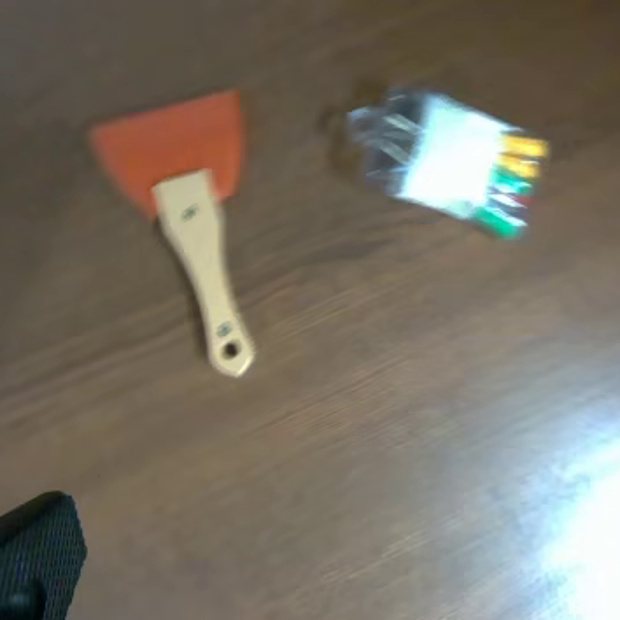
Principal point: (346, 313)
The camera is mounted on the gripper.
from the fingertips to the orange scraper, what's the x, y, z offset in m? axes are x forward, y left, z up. 0.275, 0.114, 0.143
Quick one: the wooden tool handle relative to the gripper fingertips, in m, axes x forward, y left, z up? 0.260, 0.098, 0.098
